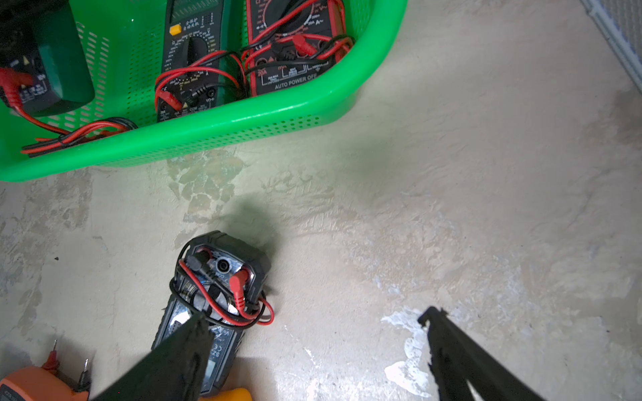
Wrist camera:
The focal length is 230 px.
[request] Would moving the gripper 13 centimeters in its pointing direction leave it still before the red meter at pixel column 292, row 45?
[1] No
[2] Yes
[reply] 2
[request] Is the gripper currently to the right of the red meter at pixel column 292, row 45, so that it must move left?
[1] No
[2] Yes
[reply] 2
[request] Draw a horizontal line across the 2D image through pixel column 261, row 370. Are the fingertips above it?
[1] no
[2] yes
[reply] 2
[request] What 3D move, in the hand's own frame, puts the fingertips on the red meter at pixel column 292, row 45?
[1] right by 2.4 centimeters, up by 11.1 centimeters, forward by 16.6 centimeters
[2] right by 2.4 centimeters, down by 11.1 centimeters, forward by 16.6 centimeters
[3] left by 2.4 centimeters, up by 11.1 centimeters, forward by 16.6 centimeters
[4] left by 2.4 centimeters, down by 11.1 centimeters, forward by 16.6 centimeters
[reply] 3
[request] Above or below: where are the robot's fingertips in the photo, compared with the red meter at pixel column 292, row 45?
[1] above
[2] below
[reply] 2
